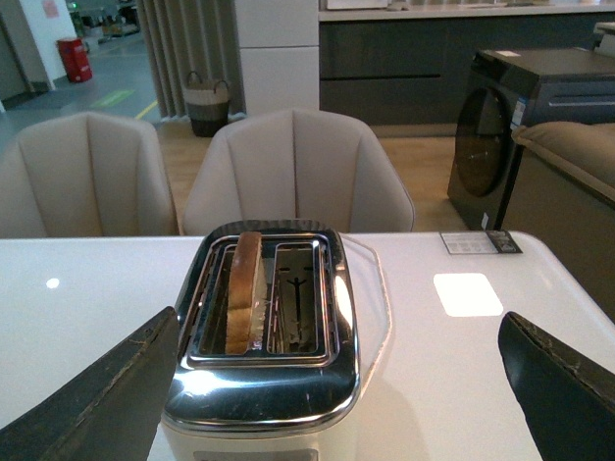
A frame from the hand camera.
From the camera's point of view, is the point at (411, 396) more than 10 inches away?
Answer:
Yes
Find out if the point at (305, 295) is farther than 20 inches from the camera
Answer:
No
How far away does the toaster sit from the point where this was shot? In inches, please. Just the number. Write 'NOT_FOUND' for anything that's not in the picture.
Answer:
10.3
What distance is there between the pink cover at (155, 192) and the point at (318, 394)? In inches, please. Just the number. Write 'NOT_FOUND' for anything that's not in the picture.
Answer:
NOT_FOUND
